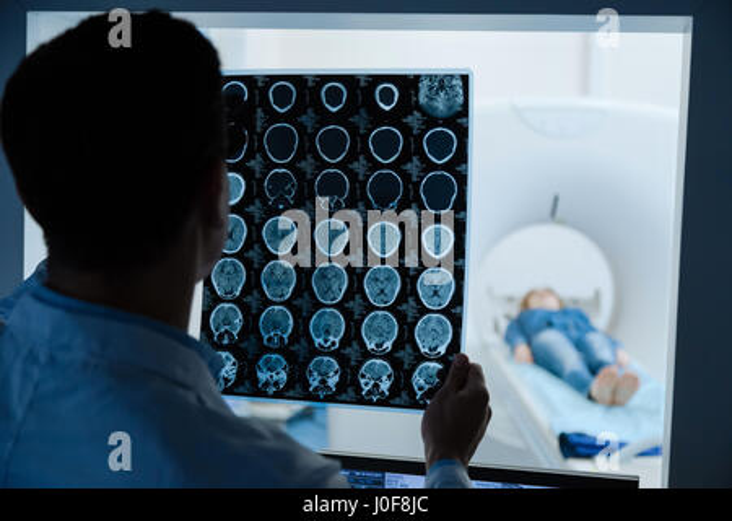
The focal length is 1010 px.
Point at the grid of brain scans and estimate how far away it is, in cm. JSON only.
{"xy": [340, 238], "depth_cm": 136.7}
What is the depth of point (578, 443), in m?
1.592
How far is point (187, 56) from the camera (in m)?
0.904
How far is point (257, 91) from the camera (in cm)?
137.0
